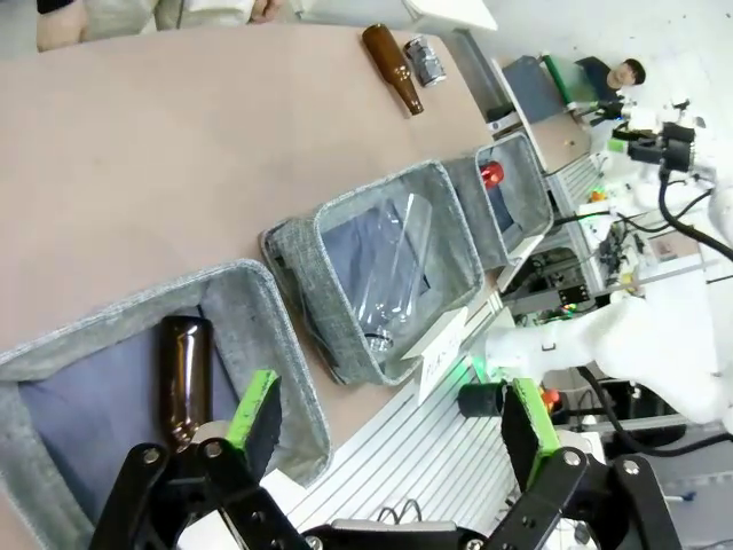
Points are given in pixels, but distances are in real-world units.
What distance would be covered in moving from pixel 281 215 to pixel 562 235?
1.741 m

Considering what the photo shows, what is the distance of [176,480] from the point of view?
0.293ft

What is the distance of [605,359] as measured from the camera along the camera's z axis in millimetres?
757

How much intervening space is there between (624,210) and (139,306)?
2167mm

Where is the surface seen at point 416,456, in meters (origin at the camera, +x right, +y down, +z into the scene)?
(0.100, 0.350, 0.776)

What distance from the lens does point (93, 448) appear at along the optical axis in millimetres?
315

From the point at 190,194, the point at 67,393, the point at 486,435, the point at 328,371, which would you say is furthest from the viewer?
the point at 486,435

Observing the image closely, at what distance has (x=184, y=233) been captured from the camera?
1.409ft

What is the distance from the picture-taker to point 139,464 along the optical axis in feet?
0.286

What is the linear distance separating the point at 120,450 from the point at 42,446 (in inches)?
3.23

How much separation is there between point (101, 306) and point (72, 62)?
29.9 centimetres

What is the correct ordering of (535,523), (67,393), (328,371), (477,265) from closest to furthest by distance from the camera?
(535,523)
(67,393)
(328,371)
(477,265)

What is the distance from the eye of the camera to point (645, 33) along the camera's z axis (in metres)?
2.136

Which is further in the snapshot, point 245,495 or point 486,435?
point 486,435

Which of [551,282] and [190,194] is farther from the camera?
[551,282]

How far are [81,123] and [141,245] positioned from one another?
0.163m

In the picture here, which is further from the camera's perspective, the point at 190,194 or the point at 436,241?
the point at 436,241

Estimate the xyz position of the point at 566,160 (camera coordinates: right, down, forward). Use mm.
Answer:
(1100, -661, 2042)

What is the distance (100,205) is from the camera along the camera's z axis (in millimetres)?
369

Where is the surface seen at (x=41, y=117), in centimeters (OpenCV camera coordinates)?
(-35.6, -17.9, 32.9)

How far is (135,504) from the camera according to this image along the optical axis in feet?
0.245

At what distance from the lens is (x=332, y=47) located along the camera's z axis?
654 mm

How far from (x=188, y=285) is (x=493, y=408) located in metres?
0.736
